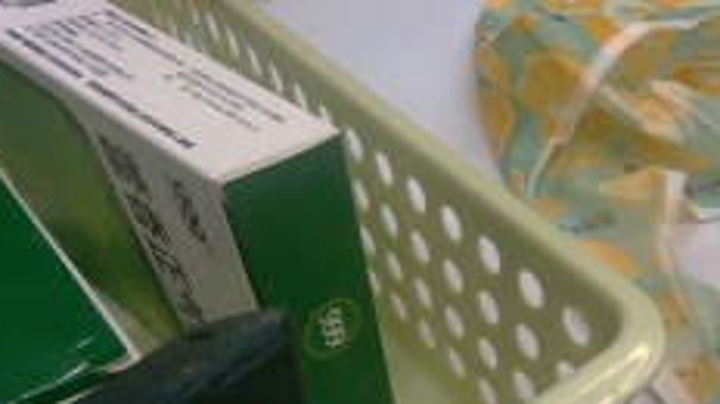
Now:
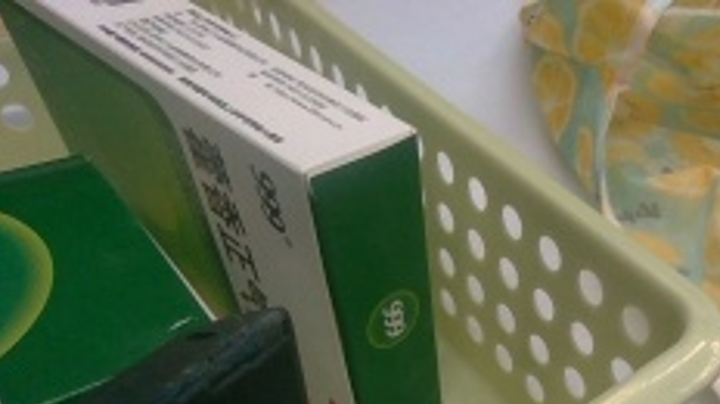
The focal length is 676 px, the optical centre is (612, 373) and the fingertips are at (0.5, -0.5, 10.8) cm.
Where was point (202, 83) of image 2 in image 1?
[112, 87]
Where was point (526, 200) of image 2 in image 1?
[462, 200]
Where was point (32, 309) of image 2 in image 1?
out of view
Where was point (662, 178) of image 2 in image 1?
[613, 183]
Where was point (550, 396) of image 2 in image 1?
[502, 400]
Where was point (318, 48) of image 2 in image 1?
[256, 49]
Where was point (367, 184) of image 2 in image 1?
[290, 189]
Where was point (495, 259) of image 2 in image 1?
[438, 262]
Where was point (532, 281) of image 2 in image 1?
[475, 283]
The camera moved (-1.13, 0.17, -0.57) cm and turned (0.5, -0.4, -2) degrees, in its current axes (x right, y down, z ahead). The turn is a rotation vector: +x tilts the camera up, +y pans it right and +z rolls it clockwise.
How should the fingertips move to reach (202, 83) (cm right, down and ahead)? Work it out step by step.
Same point in image 1: (112, 87)
Lens distortion: small
Without the rotation = (112, 87) rotated by (-0.5, 0.4, 2) degrees = (131, 78)
Parallax in x = 131 - 202 = -71 px
Pixels from centre = 131 - 612 = -481 px
Depth = (focal length * move right - pixels from centre * move ahead) / parallax = (676 * (-1.13) - (-481) * (-0.57)) / (-71) = (-763.88 - 274.17) / (-71) = -1038.05 / (-71) = 14.6 cm
Right of the camera = (x - centre x) * depth / focal length = (202 - 612) * 14.6 / 676 = -8.9 cm
Down from the camera = (y - centre y) * depth / focal length = (83 - 373) * 14.6 / 676 = -6.3 cm
From the fingertips = (right, down, depth) - fingertips = (-8.9, -6.3, 14.6) - (0.5, -0.5, 10.8) = (-9.4, -5.8, 3.8) cm
Between the fingers? no
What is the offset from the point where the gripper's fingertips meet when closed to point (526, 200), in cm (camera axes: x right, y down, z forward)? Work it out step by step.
Same point in image 1: (462, 200)
Lens distortion: small
Without the rotation = (462, 200) rotated by (-0.5, 0.4, 2) degrees = (473, 202)
Parallax in x = 473 - 526 = -53 px
Pixels from centre = 473 - 612 = -139 px
Depth = (focal length * move right - pixels from centre * move ahead) / parallax = (676 * (-1.13) - (-139) * (-0.57)) / (-53) = (-763.88 - 79.23) / (-53) = -843.11 / (-53) = 15.9 cm
Right of the camera = (x - centre x) * depth / focal length = (526 - 612) * 15.9 / 676 = -2.0 cm
Down from the camera = (y - centre y) * depth / focal length = (200 - 373) * 15.9 / 676 = -4.1 cm
From the fingertips = (right, down, depth) - fingertips = (-2.0, -4.1, 15.9) - (0.5, -0.5, 10.8) = (-2.5, -3.6, 5.1) cm
Between the fingers? no
